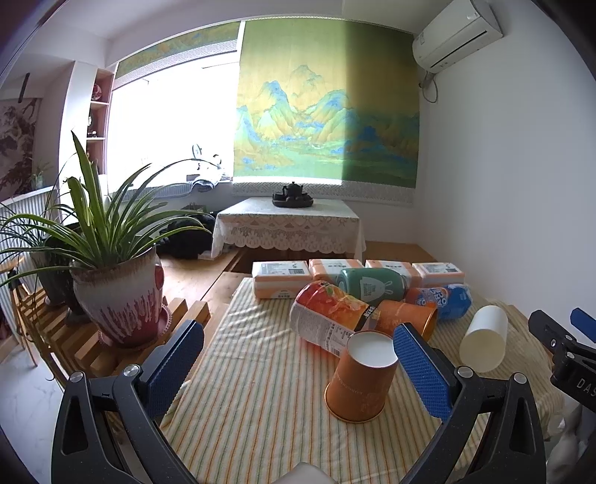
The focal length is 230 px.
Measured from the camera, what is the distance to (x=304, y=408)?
0.211 meters

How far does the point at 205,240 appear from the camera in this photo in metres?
1.325

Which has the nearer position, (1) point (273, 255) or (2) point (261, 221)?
(2) point (261, 221)

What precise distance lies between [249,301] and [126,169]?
283.8 centimetres

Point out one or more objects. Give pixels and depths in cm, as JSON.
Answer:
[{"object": "orange paper cup", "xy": [360, 376], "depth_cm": 17.9}, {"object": "potted plant", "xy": [119, 298], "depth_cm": 22.8}, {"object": "orange juice bottle", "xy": [328, 313], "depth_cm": 27.1}]

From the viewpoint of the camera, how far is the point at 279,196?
132.0 centimetres

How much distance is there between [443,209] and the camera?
54.51 inches

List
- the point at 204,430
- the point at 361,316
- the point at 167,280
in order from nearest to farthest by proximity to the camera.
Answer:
the point at 204,430
the point at 361,316
the point at 167,280

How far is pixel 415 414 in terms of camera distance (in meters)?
0.191

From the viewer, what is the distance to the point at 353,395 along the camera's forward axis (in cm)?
18.5

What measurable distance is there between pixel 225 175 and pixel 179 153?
1.014 metres

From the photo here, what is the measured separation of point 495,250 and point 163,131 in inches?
128.87

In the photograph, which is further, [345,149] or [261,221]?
[345,149]

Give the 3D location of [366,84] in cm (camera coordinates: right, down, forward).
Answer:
(52.3, -131.4, 137.2)

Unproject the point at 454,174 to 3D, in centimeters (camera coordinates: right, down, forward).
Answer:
(103.2, -52.8, 120.6)

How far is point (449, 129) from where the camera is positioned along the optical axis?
117.1 cm

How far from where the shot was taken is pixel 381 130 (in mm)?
1511

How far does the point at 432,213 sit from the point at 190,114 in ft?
8.750
